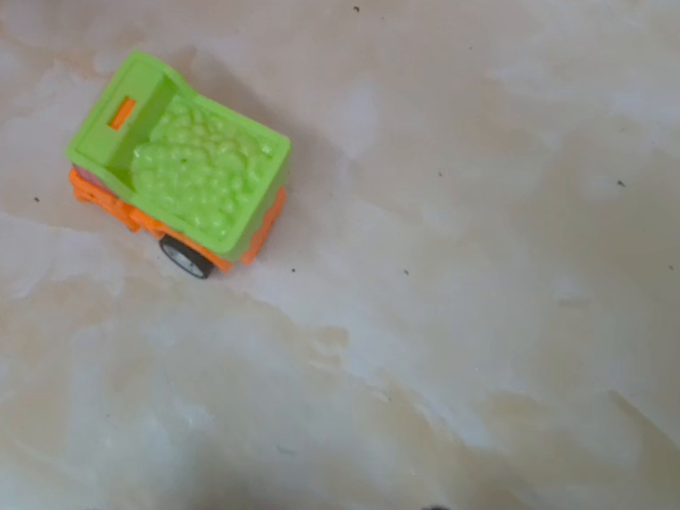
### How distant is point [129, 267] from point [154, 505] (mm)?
Around 47 mm, point to point.

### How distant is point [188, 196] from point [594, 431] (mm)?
Around 92 mm, point to point.

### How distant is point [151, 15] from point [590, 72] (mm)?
Around 117 mm, point to point.

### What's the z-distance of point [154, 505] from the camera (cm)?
I'd estimate 11.9 cm.

